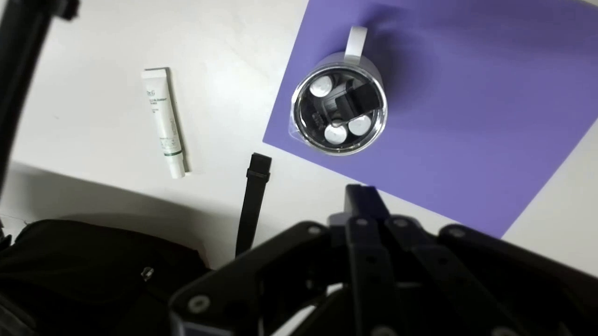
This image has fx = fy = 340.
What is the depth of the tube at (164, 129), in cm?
43.5
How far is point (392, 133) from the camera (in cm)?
40.5
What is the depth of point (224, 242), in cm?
52.2
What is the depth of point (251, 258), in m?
0.104
